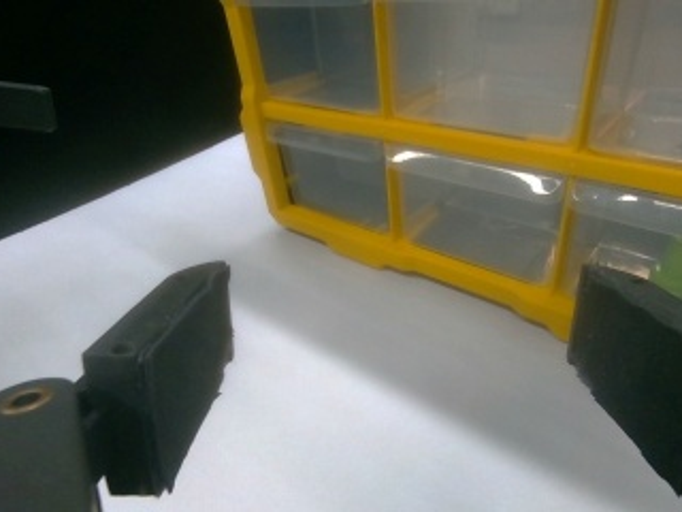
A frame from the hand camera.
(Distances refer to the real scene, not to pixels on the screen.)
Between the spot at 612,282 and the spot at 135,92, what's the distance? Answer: ~0.593 m
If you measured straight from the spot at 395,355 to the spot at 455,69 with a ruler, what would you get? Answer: ~0.174 m
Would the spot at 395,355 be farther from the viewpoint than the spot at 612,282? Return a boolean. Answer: True
